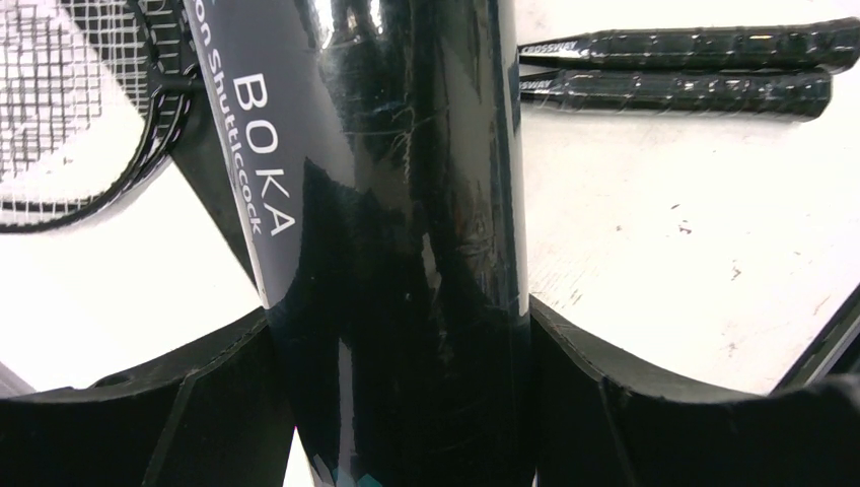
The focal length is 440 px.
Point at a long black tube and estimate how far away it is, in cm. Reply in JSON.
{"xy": [362, 86], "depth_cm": 7.4}
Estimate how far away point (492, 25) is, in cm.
7.9
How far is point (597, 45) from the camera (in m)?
0.267
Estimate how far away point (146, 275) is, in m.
0.311
